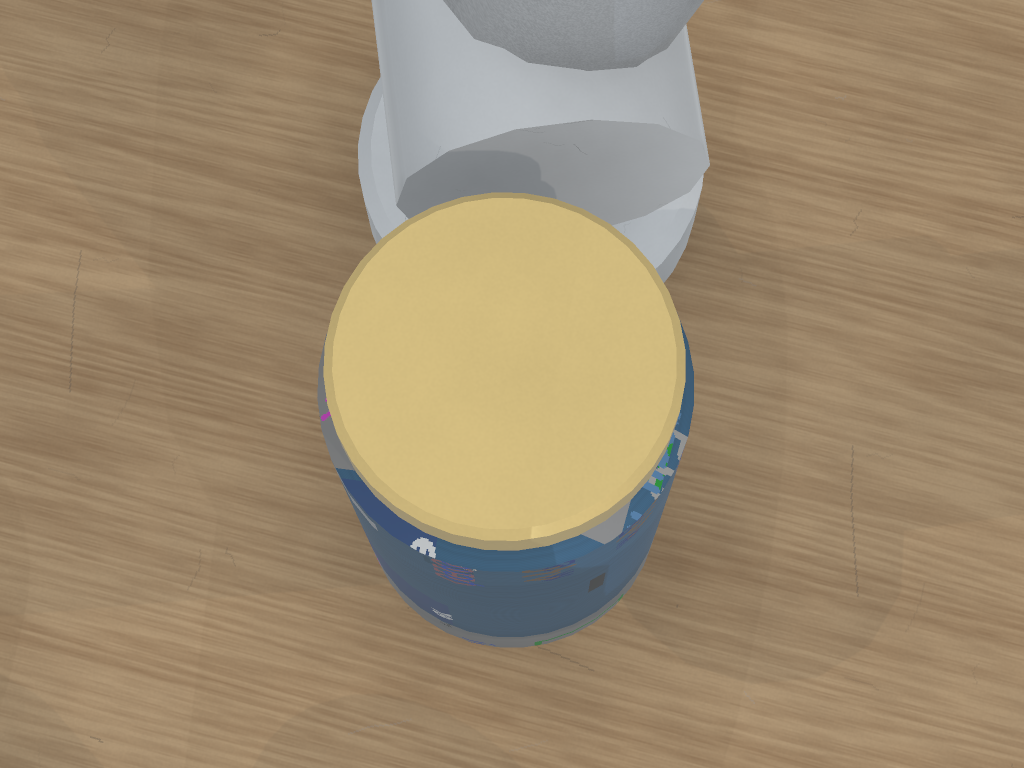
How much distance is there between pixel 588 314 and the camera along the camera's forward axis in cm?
38.8

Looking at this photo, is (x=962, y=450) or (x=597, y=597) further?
(x=962, y=450)

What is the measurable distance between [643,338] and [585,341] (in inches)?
0.47

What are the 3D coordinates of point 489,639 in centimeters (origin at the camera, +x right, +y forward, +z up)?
(-0.6, 50.2, -6.8)

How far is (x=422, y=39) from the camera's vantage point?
42.5 centimetres

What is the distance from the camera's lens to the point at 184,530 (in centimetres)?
53.1

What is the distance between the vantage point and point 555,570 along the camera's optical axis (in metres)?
0.401

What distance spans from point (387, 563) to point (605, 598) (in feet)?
0.197

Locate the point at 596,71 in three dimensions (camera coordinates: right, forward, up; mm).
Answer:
(19, 412, 68)

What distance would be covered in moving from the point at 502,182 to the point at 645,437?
85 millimetres

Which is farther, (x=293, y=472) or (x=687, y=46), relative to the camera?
(x=293, y=472)

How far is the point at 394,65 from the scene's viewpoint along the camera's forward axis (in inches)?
17.04

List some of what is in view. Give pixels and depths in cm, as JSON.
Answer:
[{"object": "jar", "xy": [507, 413], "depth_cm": 38.3}]

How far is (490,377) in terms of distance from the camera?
1.262 ft

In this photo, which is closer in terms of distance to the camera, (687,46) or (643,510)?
(643,510)

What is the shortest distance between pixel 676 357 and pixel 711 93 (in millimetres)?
198

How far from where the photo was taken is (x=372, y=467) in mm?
380

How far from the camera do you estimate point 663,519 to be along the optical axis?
530mm
